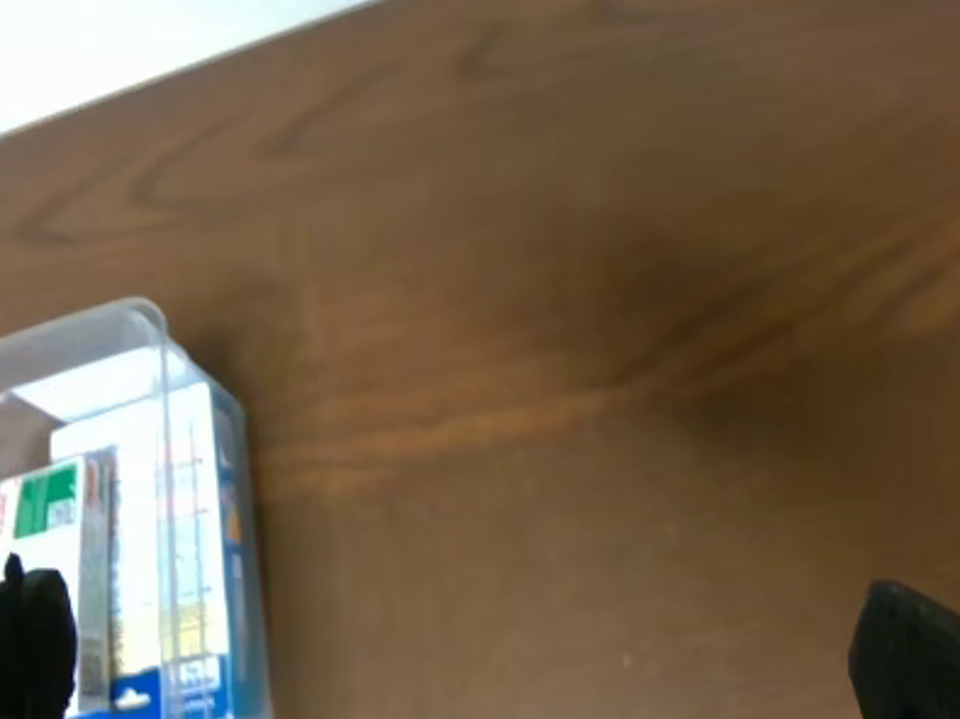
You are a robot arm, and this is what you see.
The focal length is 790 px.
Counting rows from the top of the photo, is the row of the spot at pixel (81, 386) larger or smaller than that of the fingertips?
smaller
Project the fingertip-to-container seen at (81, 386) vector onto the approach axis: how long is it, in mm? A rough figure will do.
304
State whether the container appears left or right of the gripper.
left
